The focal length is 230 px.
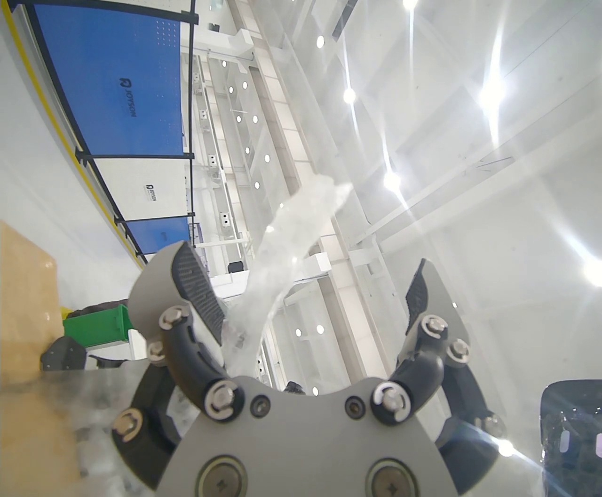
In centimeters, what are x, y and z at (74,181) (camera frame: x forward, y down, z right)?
(210.1, -66.0, -234.3)

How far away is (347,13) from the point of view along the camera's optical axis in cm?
439.8

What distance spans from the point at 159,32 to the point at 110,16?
0.31 meters

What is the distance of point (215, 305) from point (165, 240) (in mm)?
4782

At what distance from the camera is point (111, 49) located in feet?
4.93

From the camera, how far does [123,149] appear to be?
2.30 m

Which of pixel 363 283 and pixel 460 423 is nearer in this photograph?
pixel 460 423

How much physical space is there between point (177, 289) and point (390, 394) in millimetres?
79

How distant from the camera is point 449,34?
319.2 cm

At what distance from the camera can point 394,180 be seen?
4.50m

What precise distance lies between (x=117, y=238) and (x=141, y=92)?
236.7 centimetres

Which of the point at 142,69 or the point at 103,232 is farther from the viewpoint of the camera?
the point at 103,232

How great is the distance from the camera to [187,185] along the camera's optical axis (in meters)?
3.07

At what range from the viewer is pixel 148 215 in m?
3.40

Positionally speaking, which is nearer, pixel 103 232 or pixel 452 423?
pixel 452 423

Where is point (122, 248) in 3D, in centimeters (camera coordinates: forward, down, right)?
(351.4, 0.3, -300.6)

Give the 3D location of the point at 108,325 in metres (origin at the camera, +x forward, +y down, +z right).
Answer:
(1.358, 0.493, -1.268)

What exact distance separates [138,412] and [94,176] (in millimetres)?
3689

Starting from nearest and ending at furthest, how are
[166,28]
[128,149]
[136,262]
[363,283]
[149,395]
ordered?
[149,395]
[166,28]
[128,149]
[136,262]
[363,283]

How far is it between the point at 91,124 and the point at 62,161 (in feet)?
1.41

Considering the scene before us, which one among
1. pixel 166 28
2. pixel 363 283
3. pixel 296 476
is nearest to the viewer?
pixel 296 476

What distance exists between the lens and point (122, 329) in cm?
136.0

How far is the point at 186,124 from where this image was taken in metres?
2.30
